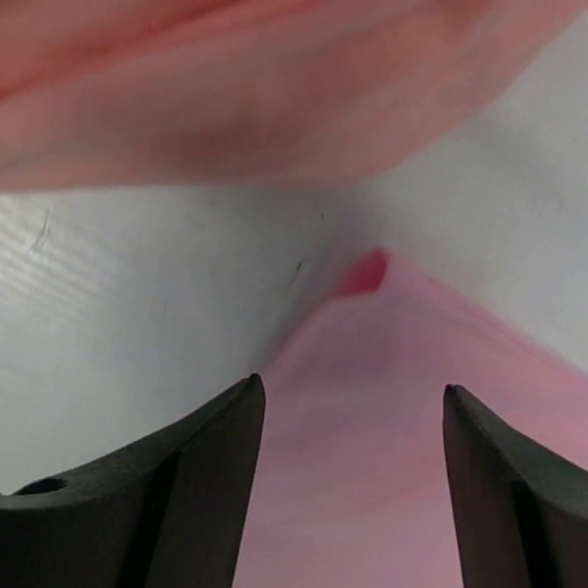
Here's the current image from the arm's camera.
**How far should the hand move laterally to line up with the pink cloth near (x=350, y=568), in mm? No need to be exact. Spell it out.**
Left: five millimetres

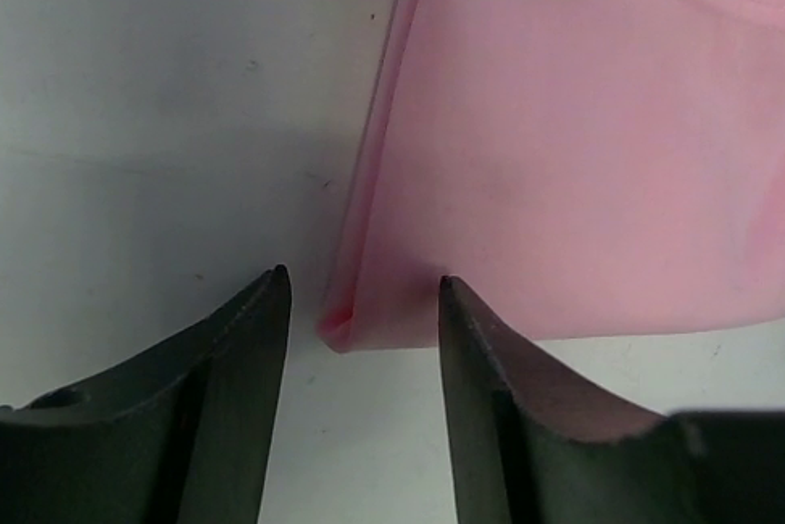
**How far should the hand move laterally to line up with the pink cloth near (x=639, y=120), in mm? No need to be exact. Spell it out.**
Right: eighty millimetres

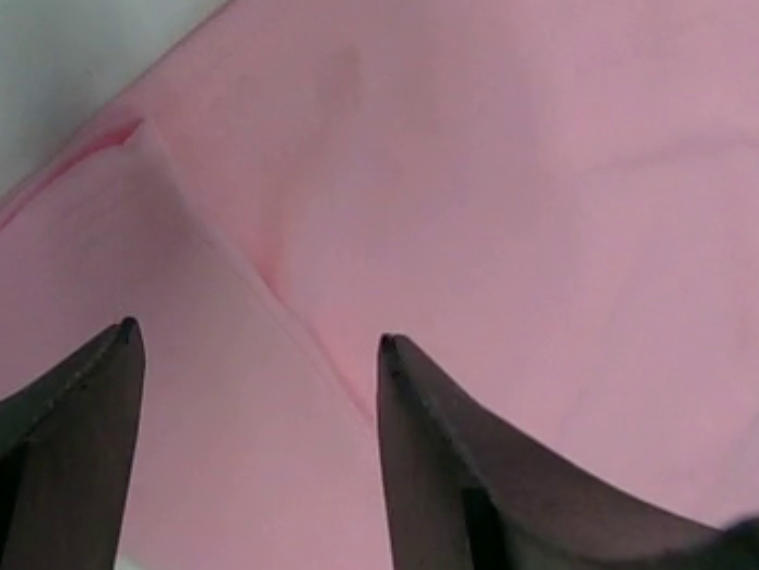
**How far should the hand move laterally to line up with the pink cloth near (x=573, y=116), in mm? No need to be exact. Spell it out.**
Right: ninety-eight millimetres

